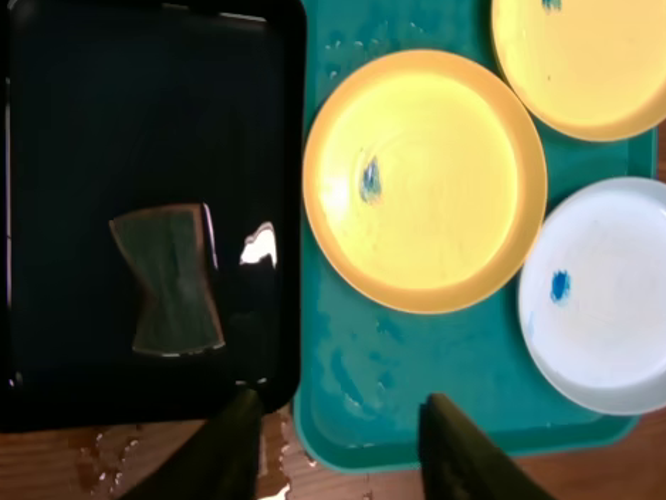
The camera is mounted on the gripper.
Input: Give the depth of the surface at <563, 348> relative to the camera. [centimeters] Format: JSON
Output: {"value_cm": 37.1}
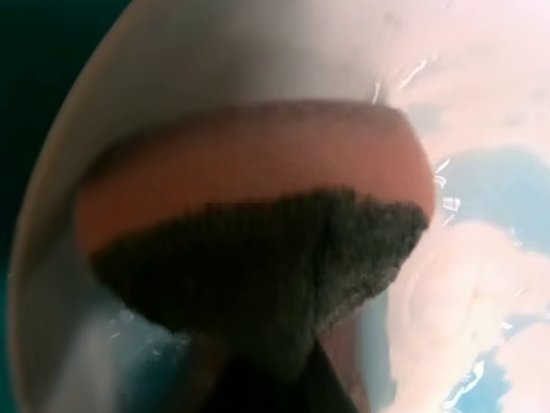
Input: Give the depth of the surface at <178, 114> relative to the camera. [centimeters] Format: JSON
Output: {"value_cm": 7.9}
